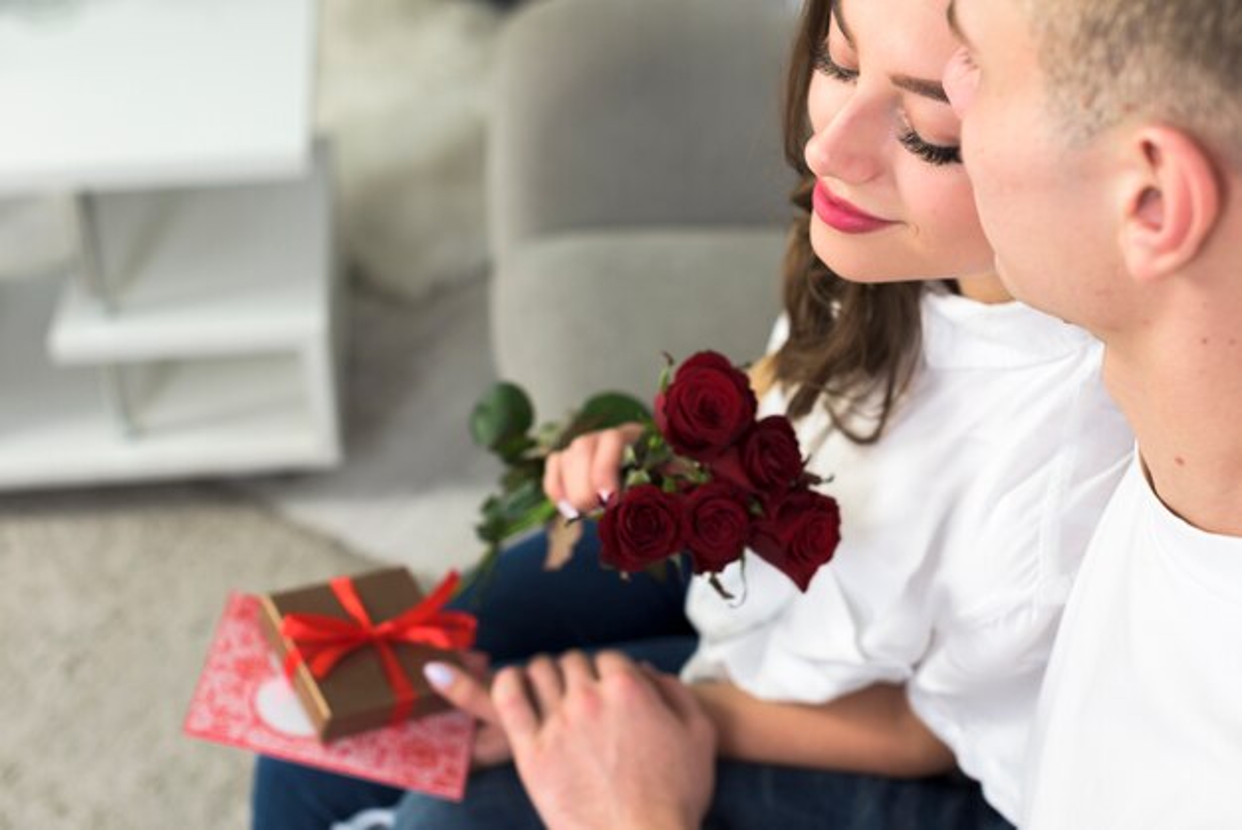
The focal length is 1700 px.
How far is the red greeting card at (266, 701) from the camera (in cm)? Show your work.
Endpoints: (204, 662), (473, 730)
Physical size: about 21.5 cm
Size in pixels = sqrt((473 - 204)^2 + (730 - 662)^2) = 277 px
Depth = focal length * physical size / size in pixels = 1700 * 21.5 / 277 = 131.9 cm
